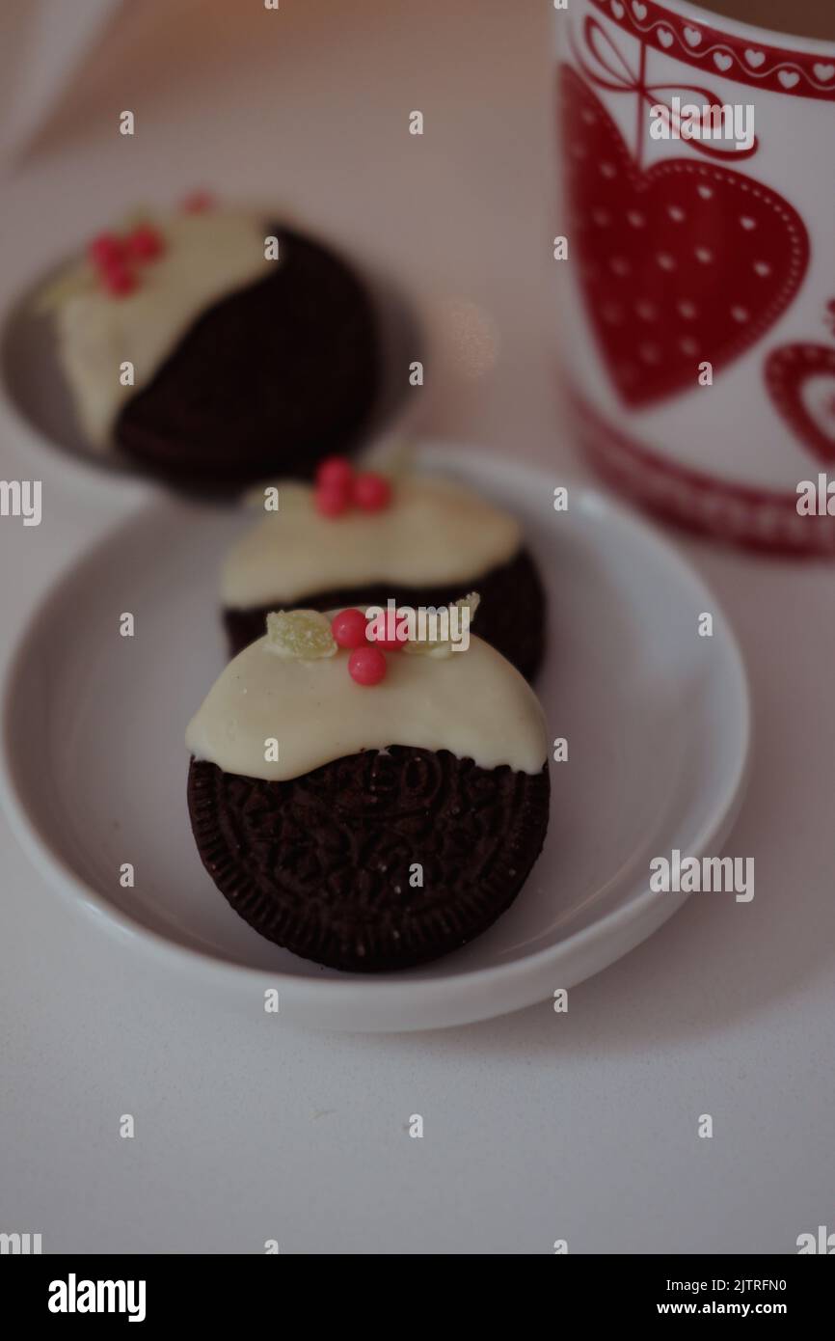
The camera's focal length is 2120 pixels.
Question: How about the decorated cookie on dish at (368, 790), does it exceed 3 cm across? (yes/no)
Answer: Yes

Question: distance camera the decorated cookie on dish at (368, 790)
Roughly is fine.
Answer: 10 in

